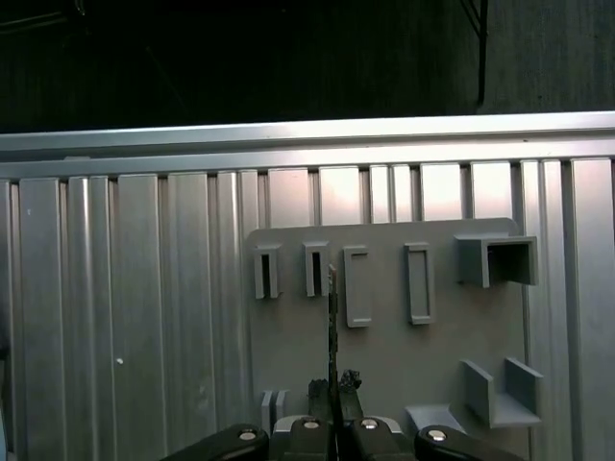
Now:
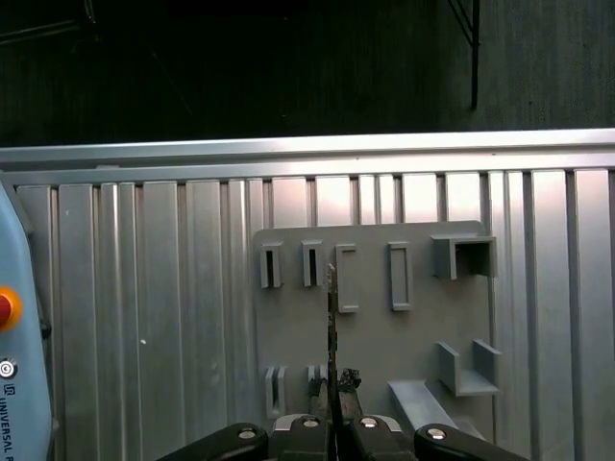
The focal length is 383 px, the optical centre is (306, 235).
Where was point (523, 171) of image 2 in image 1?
[561, 160]
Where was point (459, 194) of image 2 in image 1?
[487, 187]
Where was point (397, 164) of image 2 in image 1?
[414, 153]
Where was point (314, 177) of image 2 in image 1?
[318, 168]
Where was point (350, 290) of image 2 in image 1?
[360, 300]
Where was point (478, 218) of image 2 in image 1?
[509, 215]
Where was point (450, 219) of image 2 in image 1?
[476, 216]
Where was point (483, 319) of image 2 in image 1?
[517, 333]
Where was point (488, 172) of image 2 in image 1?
[521, 161]
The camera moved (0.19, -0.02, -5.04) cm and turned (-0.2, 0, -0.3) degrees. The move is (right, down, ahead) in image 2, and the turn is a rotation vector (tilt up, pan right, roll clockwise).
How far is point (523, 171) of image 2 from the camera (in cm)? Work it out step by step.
Match in image 1: (561, 160)
Lens distortion: small
Without the rotation = (561, 160) rotated by (0.2, 0, 0.3) degrees = (562, 160)
Shift in x = 562 - 523 = 39 px
Pixels from centre = 562 - 306 = 256 px
Depth = (focal length · move right - pixels from centre · move ahead) / shift = (383 · 0.19 - 256 · (-5.04)) / 39 = (72.77 - (-1290.24)) / 39 = 1363.01 / 39 = 34.9 cm
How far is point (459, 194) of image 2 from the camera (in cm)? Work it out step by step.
Match in image 1: (487, 187)
Lens distortion: small
Without the rotation = (487, 187) rotated by (0.2, 0, 0.3) degrees = (487, 187)
Shift in x = 487 - 459 = 28 px
Pixels from centre = 487 - 306 = 181 px
Depth = (focal length · move right - pixels from centre · move ahead) / shift = (383 · 0.19 - 181 · (-5.04)) / 28 = (72.77 - (-912.24)) / 28 = 985.01 / 28 = 35.2 cm
